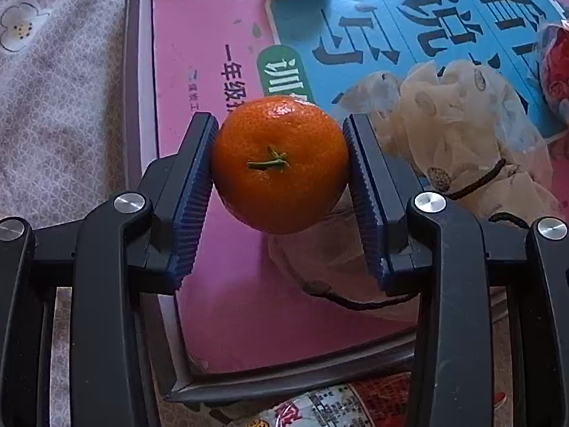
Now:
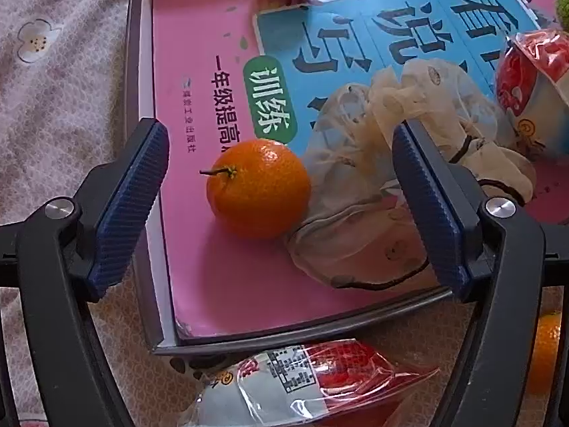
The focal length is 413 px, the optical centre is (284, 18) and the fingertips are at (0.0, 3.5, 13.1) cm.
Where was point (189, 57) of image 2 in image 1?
[194, 45]
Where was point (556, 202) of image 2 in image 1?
out of view
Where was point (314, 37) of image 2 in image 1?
[335, 26]
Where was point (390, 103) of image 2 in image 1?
[423, 100]
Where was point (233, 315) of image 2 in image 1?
[252, 347]
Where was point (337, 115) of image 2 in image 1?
[364, 109]
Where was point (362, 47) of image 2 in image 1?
[388, 37]
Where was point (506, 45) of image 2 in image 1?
[550, 32]
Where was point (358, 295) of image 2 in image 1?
[382, 319]
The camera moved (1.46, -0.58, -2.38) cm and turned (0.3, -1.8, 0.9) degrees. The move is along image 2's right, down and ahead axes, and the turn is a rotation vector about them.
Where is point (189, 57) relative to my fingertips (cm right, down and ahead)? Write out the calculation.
Same point in image 1: (194, 45)
Lens distortion: small
Without the rotation = (194, 45) rotated by (-0.3, 1.8, -0.9) degrees = (208, 48)
Disparity in x = 208 - 189 = 19 px
Pixels from centre = 208 - 284 = -76 px
Depth = (focal length × move right - pixels from centre × move ahead) / disparity = (413 × 1.46 - (-76) × (-2.38)) / 19 = (602.98 - 180.88) / 19 = 422.1 / 19 = 22.2 cm
Right of the camera ≈ -5.3 cm
Down from the camera ≈ 2.1 cm
Offset = (right, down, depth) - fingertips = (-5.3, 2.1, 22.2) - (0.0, 3.5, 13.1) = (-5.3, -1.4, 9.1) cm
Between the fingers? no
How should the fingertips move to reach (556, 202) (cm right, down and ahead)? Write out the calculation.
Same point in image 1: out of view, so can't triangulate
Depth by eye ≈ 14.7 cm
Right of the camera ≈ 12.7 cm
Down from the camera ≈ 8.6 cm
Offset = (right, down, depth) - fingertips = (12.7, 8.6, 14.7) - (0.0, 3.5, 13.1) = (12.7, 5.1, 1.6) cm
Between the fingers? no
